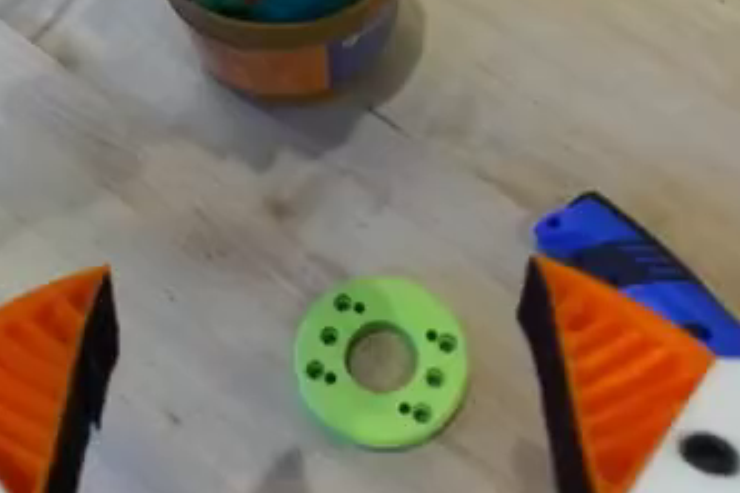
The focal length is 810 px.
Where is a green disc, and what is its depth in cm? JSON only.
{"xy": [381, 363], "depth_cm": 43.2}
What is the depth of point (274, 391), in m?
0.44
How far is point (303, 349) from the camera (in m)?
0.42
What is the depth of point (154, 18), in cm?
53.5
